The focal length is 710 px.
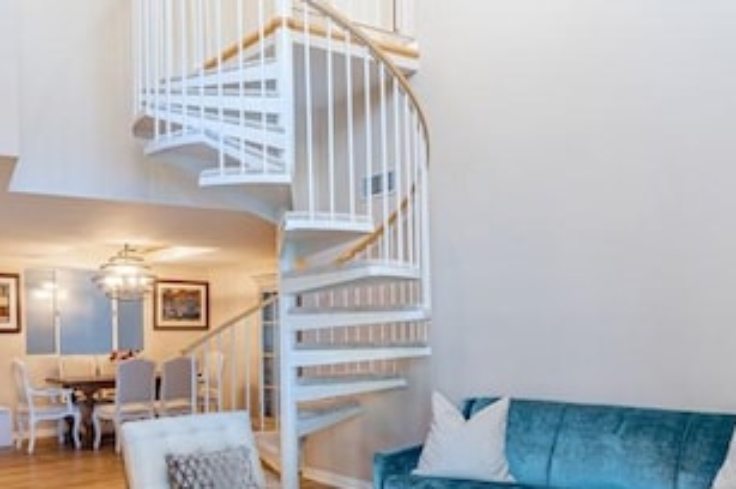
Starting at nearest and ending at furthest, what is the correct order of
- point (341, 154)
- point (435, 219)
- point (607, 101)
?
point (607, 101), point (435, 219), point (341, 154)

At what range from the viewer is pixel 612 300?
365 cm

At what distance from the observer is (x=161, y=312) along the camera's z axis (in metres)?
9.47

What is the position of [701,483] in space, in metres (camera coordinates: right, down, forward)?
(1.44, 1.03, 2.93)

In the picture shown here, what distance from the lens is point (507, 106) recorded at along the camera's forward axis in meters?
4.25

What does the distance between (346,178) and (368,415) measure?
1.77m

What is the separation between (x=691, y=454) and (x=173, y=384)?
5.62 metres

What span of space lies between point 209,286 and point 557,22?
7015mm

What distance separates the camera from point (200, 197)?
510cm

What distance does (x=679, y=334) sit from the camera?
3.37 metres

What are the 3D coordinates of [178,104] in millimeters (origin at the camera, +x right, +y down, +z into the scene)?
(-1023, -736, 3967)

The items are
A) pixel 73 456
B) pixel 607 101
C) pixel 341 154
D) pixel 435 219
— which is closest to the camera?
pixel 607 101

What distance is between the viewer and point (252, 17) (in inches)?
210

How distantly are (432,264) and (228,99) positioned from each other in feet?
5.32

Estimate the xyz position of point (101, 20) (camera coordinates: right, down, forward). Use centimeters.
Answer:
(-172, -142, 482)

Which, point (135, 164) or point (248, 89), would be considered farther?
point (135, 164)

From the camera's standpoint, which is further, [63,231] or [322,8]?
[63,231]

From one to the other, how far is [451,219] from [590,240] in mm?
989

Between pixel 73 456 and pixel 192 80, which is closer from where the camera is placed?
pixel 192 80

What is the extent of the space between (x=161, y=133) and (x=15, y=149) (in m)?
0.85

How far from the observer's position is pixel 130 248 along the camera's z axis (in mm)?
7396

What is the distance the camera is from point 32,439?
22.9 ft

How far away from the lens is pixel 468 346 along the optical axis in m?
4.35
